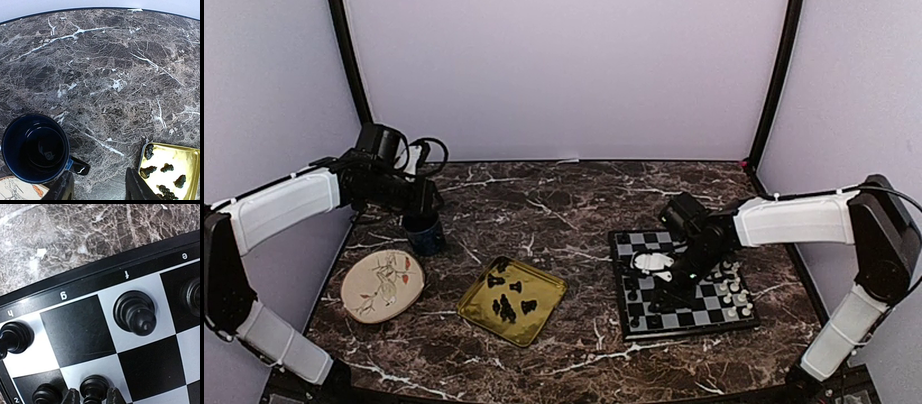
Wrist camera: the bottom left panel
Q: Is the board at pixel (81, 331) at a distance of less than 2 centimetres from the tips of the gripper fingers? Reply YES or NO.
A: NO.
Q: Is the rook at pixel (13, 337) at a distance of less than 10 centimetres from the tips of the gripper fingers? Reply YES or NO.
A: YES.
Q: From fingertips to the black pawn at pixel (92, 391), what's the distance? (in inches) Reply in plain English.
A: Straight-line range from the fingertips to the black pawn at pixel (92, 391): 0.4 inches.
